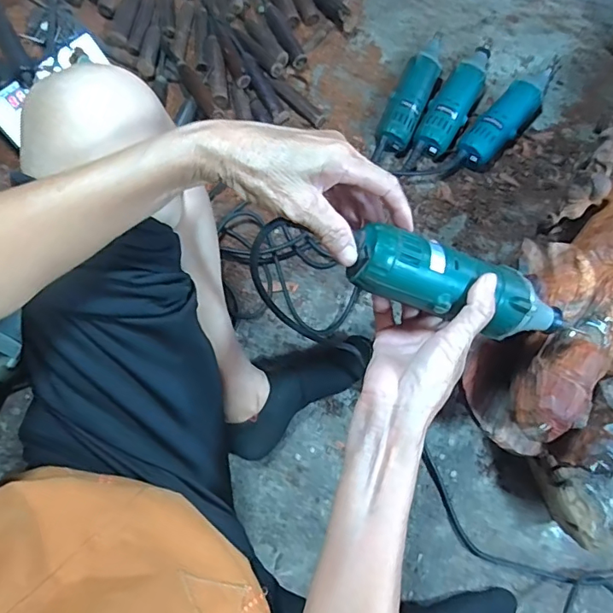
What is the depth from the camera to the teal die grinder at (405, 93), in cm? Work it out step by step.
Opposite edges: (439, 35), (377, 162)
Actual span across the line of sight ≈ 21.4 cm
Span in pixels = √((439 - 377)² + (162 - 35)²) = 141 px
Focal length ≈ 490 px
Distance from the camera = focal length × actual span / span in pixels = 490 × 21.4 / 141 = 74.4 cm
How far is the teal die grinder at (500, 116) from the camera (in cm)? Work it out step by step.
Opposite edges: (557, 65), (461, 166)
Actual span across the line of sight ≈ 20.9 cm
Span in pixels = √((557 - 461)² + (166 - 65)²) = 139 px
Distance from the camera = focal length × actual span / span in pixels = 490 × 20.9 / 139 = 73.7 cm
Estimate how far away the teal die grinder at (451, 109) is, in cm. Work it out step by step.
Opposite edges: (488, 44), (423, 155)
Actual span across the line of sight ≈ 19.6 cm
Span in pixels = √((488 - 423)² + (155 - 44)²) = 129 px
Distance from the camera = focal length × actual span / span in pixels = 490 × 19.6 / 129 = 74.4 cm
